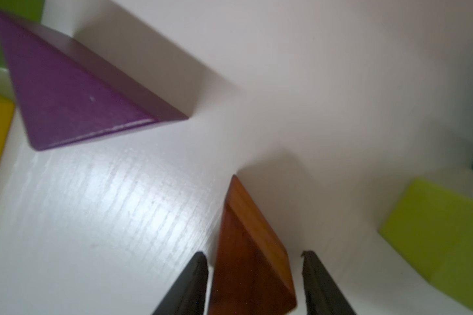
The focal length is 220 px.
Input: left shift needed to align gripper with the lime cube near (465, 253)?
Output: nope
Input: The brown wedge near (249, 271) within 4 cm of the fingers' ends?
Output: yep
